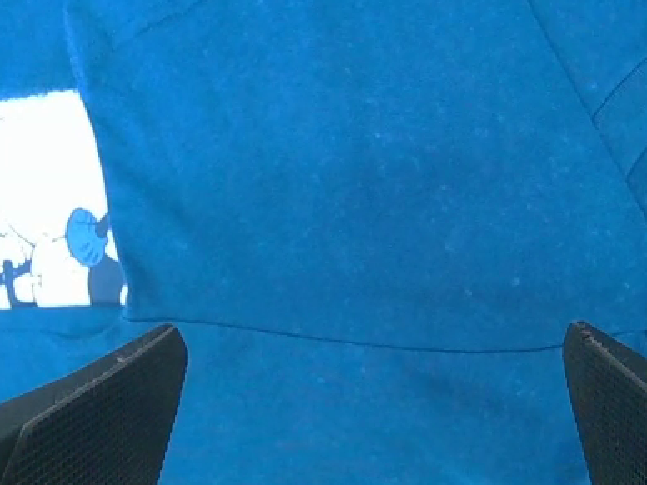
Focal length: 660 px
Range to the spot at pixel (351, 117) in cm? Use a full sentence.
The z-distance from the camera to the spot at pixel (351, 117) is 24.5 cm.

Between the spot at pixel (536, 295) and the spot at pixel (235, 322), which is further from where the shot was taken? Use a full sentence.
When the spot at pixel (235, 322) and the spot at pixel (536, 295) are compared by camera distance, the farther is the spot at pixel (235, 322).

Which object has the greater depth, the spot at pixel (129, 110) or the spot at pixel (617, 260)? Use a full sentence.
Comparing the spot at pixel (129, 110) with the spot at pixel (617, 260), the object at greater depth is the spot at pixel (129, 110).

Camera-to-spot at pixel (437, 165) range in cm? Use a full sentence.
The spot at pixel (437, 165) appears at a camera distance of 23.8 cm.

